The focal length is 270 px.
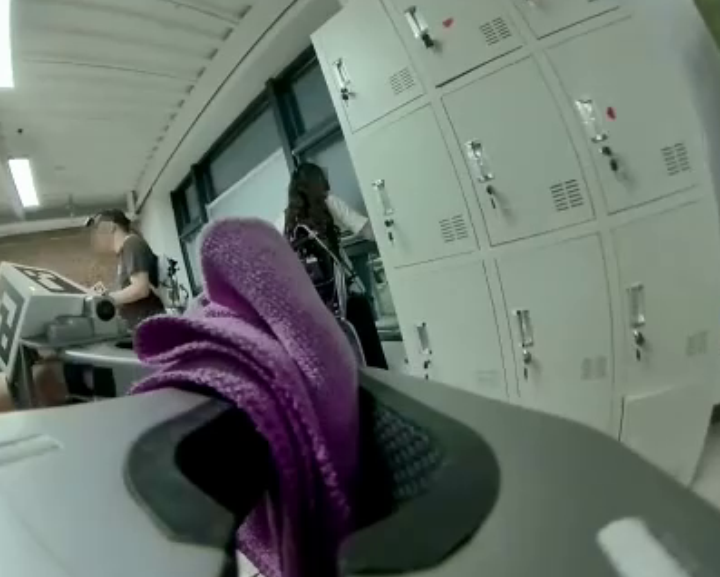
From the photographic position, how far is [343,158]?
1760 mm

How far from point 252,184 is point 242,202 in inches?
11.00

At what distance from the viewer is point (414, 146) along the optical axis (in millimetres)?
708

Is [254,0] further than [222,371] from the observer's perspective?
Yes

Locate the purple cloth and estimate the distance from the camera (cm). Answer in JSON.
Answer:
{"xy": [274, 363], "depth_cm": 7.8}

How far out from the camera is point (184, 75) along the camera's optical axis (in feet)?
5.319

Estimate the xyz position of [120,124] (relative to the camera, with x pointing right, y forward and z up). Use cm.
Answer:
(-241.6, 181.6, 156.9)

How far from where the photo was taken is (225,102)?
74.24 inches

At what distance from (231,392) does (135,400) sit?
0.093ft

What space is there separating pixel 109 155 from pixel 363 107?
344.3 cm

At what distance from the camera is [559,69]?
1.492 feet

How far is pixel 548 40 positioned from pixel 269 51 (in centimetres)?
189.4

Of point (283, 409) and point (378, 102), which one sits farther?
point (378, 102)

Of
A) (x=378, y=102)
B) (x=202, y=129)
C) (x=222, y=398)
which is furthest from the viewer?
(x=202, y=129)

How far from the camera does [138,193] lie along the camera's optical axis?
129.49 inches

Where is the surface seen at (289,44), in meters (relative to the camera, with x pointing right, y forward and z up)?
(-0.475, 1.442, 1.741)

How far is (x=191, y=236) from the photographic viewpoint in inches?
132.67

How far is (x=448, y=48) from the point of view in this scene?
556 millimetres
